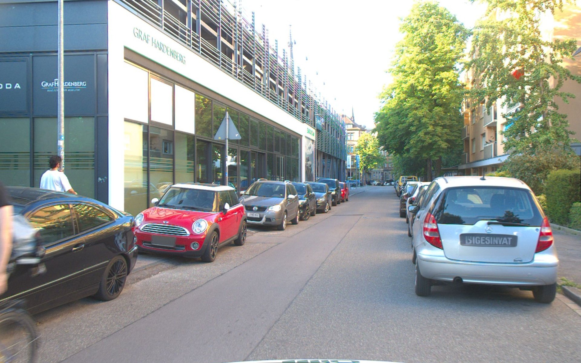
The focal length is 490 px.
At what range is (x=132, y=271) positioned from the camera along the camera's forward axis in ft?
23.3

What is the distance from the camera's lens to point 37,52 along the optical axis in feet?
40.6

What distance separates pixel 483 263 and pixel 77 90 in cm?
1065

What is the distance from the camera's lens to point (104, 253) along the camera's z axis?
6410mm

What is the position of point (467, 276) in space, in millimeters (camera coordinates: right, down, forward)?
(2172, 1181, 6176)

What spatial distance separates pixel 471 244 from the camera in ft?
20.1

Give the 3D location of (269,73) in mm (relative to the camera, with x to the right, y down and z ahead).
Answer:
(-1786, -6831, 33419)

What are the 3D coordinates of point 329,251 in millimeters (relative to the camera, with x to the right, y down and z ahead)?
(751, 1524, 10654)

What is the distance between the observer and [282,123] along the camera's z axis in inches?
1243

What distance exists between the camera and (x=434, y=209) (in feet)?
20.8

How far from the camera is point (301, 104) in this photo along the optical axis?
4337 cm

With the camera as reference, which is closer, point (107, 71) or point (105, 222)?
point (105, 222)

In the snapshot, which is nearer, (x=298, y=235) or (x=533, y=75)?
(x=298, y=235)

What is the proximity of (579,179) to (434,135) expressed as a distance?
89.5ft

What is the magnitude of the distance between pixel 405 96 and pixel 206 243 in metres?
35.2

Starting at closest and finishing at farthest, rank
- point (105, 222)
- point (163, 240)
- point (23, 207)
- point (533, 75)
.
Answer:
point (23, 207), point (105, 222), point (163, 240), point (533, 75)

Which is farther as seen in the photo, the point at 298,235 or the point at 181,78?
the point at 181,78

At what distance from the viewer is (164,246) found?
30.4ft

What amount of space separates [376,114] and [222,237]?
131ft

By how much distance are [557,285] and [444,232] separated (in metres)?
1.51

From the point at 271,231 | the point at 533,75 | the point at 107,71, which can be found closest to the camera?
the point at 107,71

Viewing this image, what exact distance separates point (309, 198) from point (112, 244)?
47.3ft

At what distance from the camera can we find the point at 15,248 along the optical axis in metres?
3.38
